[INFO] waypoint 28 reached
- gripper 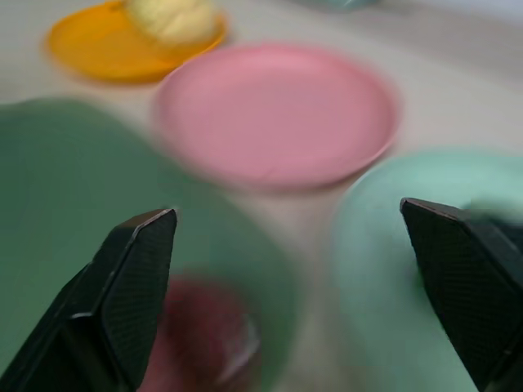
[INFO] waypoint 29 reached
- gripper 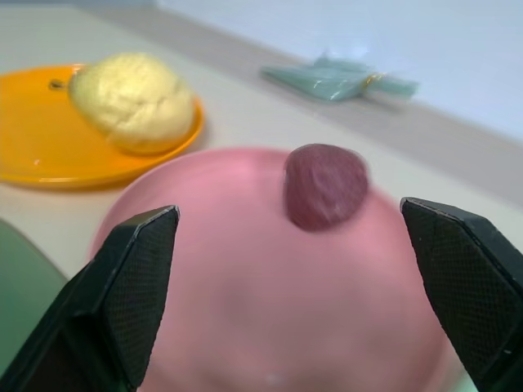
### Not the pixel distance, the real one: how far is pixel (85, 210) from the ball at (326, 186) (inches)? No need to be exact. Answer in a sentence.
The actual distance between pixel (85, 210) and the ball at (326, 186) is close to 6 inches.

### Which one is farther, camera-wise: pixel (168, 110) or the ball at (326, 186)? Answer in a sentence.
Of the pair pixel (168, 110) and the ball at (326, 186), the one farther out is pixel (168, 110).

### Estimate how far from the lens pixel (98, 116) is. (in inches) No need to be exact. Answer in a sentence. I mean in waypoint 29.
Seen from the camera, pixel (98, 116) lies at a depth of 9 inches.

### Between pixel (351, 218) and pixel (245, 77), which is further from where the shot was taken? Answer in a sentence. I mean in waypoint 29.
Depth comparison of pixel (245, 77) and pixel (351, 218): the farther is pixel (245, 77).

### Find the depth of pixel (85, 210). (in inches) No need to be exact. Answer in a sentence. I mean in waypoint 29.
Pixel (85, 210) is at a depth of 8 inches.

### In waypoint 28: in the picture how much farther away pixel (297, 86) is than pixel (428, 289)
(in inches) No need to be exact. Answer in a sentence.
Along the viewing axis, pixel (297, 86) lies beyond pixel (428, 289) by 9 inches.

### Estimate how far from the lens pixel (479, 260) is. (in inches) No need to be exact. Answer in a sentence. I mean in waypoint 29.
The camera sees pixel (479, 260) at a depth of 3 inches.

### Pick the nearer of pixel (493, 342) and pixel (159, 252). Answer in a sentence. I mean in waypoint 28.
Weighing pixel (493, 342) against pixel (159, 252) for camera distance, the nearer is pixel (493, 342).

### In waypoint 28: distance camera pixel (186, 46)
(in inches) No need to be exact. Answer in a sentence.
From where the picture was taken, pixel (186, 46) is about 13 inches away.

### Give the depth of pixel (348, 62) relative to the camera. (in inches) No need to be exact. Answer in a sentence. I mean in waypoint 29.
By my estimate, pixel (348, 62) is 19 inches from the camera.

